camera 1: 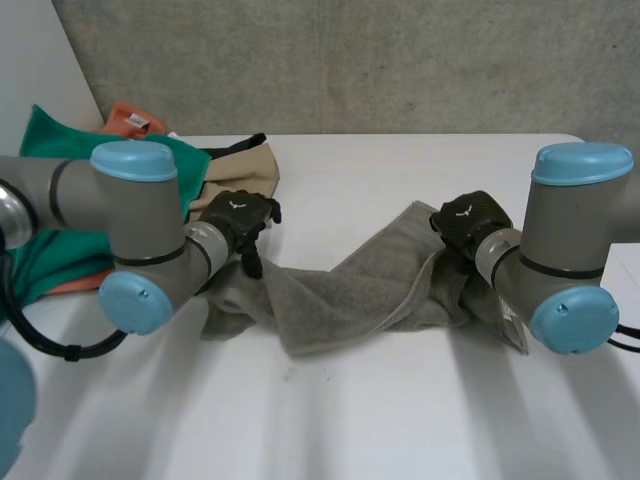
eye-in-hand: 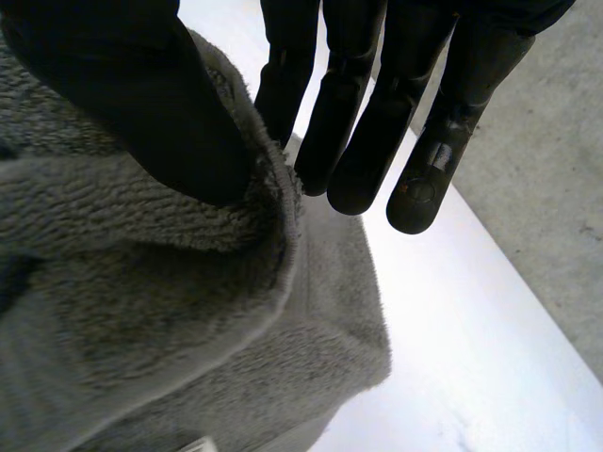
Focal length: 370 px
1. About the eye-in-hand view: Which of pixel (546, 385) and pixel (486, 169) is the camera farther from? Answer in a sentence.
Of pixel (546, 385) and pixel (486, 169), the one sitting further away is pixel (486, 169).
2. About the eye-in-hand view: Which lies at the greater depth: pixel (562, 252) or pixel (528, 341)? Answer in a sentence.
Between pixel (562, 252) and pixel (528, 341), the more distant from the lens is pixel (562, 252).
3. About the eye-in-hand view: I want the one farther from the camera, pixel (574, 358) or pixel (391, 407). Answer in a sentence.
Looking at pixel (574, 358) and pixel (391, 407), the one further back is pixel (574, 358).
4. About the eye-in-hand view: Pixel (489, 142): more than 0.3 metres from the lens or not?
Yes.
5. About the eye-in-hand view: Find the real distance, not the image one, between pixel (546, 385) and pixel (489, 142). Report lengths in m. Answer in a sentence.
Taking depth into account, pixel (546, 385) and pixel (489, 142) are 0.328 metres apart.
